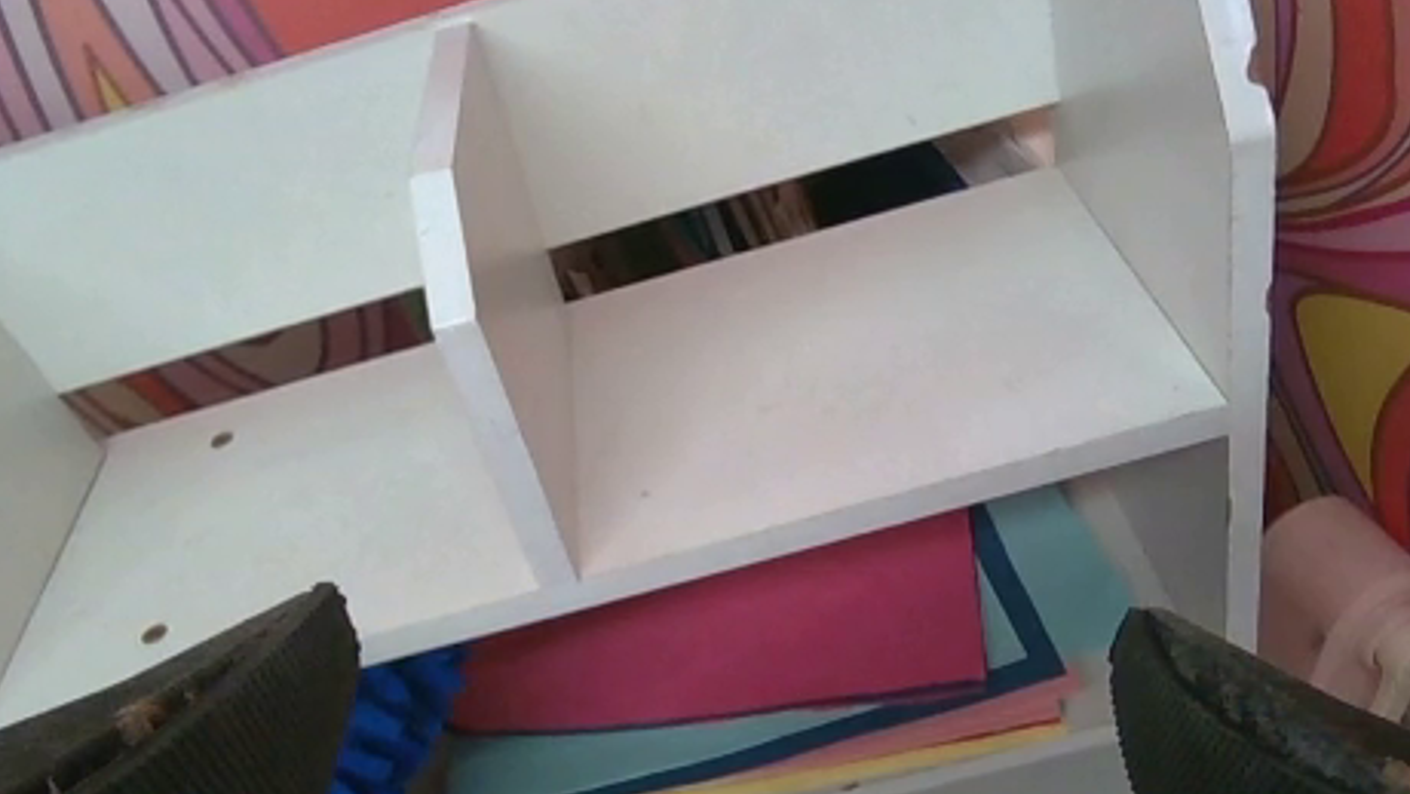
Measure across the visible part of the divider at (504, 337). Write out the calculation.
Actual size ≈ 14.5 cm
Edge pixels: (428, 71), (573, 578)
Size in the image = √((573 - 428)² + (578 - 71)²) = 527 px
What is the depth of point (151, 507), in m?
0.415
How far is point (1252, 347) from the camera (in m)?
0.311
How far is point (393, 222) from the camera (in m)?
0.404
